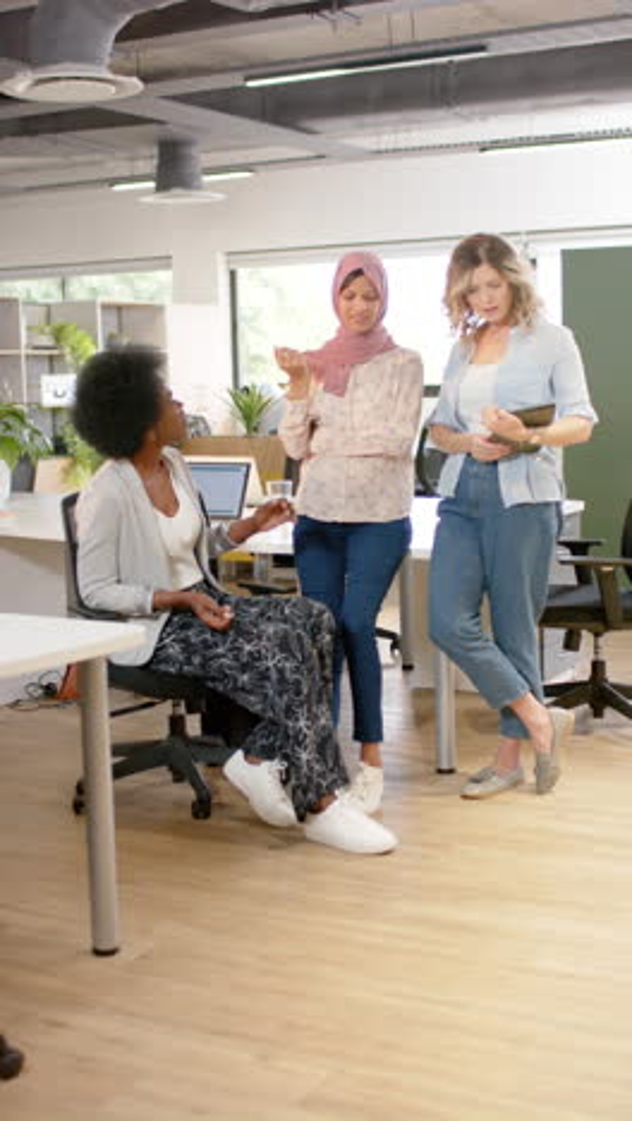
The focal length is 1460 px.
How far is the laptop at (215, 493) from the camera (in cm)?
507.4
